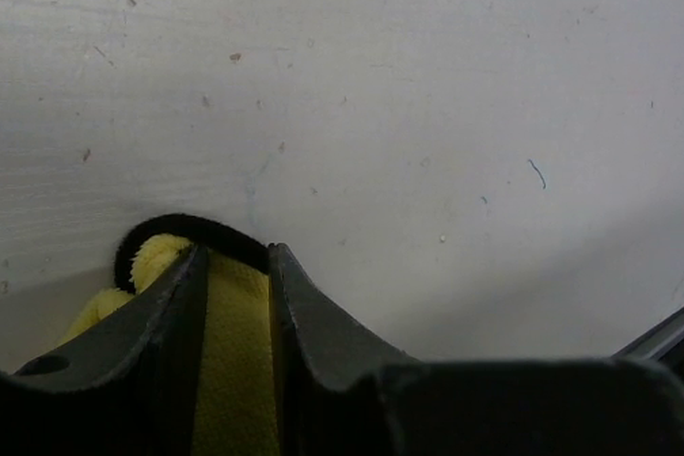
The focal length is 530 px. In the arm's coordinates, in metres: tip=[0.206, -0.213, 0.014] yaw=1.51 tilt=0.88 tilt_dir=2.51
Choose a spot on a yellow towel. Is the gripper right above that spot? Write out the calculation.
Yellow towel: pixel (235, 445)
Spot straight below the gripper: (235, 252)
Gap right in the image ≈ -0.014 m
Gap up in the image ≈ -0.041 m
Image right, in the arm's axes = (cos(yaw), sin(yaw)) = (cos(1.51), sin(1.51)) = (0.061, 0.998)
Image up, in the arm's axes = (-sin(yaw), cos(yaw)) = (-0.998, 0.061)
Move = gap right · image right + gap up · image up = -0.014 · (0.061, 0.998) + (-0.041) · (-0.998, 0.061) = (0.040, -0.016) m
New position = tip + move = (0.206, -0.213) + (0.040, -0.016) = (0.246, -0.229) m
Length of the move = √(0.040² + (-0.016)²) = 0.043 m
Lined up (within 0.02 m)? 0.043 ≥ 0.02, so no
